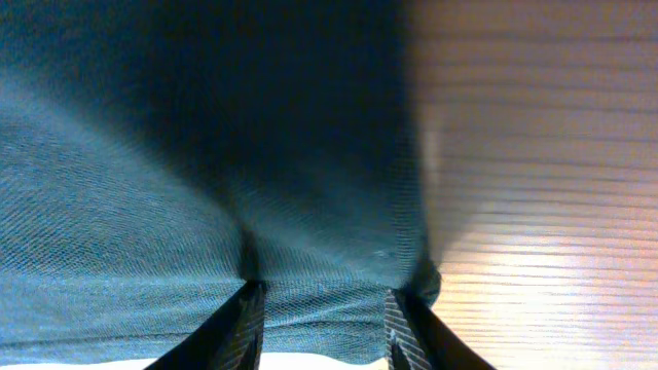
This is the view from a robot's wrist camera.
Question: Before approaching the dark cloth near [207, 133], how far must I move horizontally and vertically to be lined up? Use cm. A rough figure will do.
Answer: left 2, then up 5

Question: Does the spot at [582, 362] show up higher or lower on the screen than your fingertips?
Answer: lower

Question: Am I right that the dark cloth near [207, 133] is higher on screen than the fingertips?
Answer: yes

